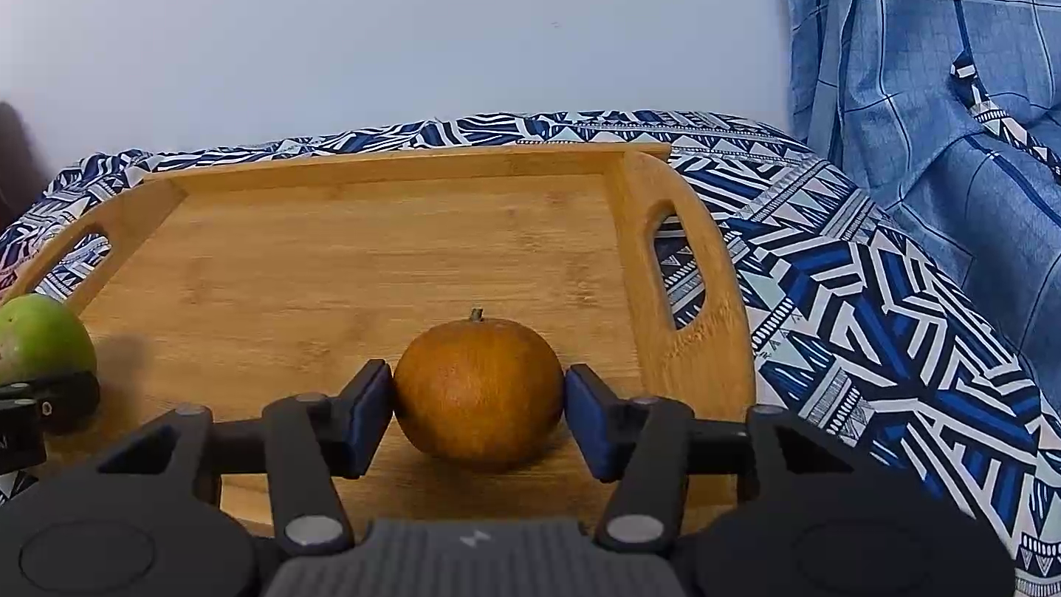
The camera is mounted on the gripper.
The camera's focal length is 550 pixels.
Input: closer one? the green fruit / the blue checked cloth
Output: The green fruit.
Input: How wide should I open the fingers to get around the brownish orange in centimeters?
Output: 4.4 cm.
